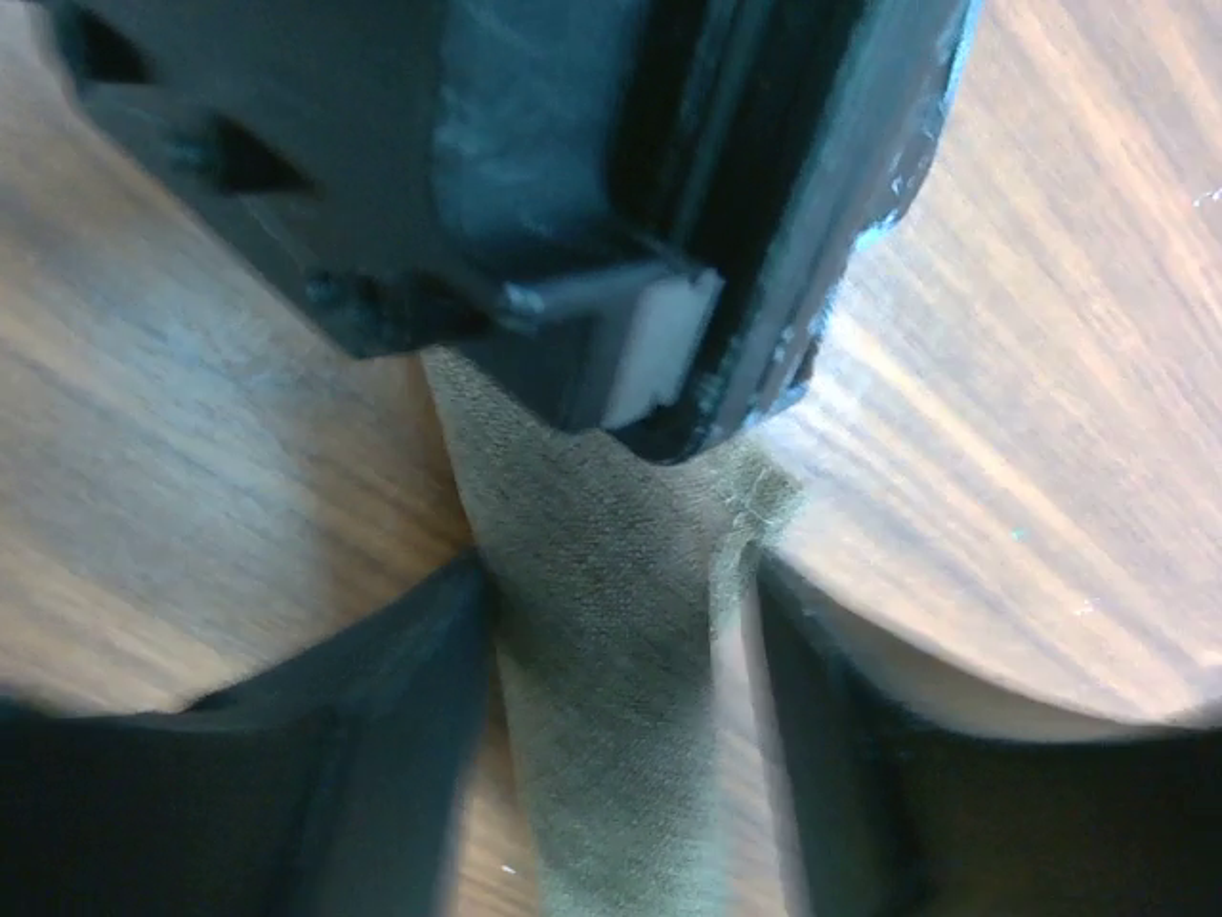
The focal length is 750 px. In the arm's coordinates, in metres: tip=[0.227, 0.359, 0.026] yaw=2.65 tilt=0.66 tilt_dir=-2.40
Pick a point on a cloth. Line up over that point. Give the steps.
Cloth: pixel (613, 553)
Spot straight below the gripper: (619, 560)
Error right in the image ≈ -0.002 m
Error up in the image ≈ 0.004 m
Image right, in the arm's axes = (cos(yaw), sin(yaw)) = (cos(2.65), sin(2.65)) = (-0.882, 0.472)
Image up, in the arm's axes = (-sin(yaw), cos(yaw)) = (-0.472, -0.882)
Move = error right × image right + error up × image up = -0.002 × (-0.882, 0.472) + 0.004 × (-0.472, -0.882) = (0.000, -0.004) m
New position = tip + move = (0.227, 0.359) + (0.000, -0.004) = (0.227, 0.355) m
Distance to move = √(0.000² + (-0.004)²) = 0.004 m
Lined up to begin with (within 0.02 m)? 0.004 < 0.02, so yes
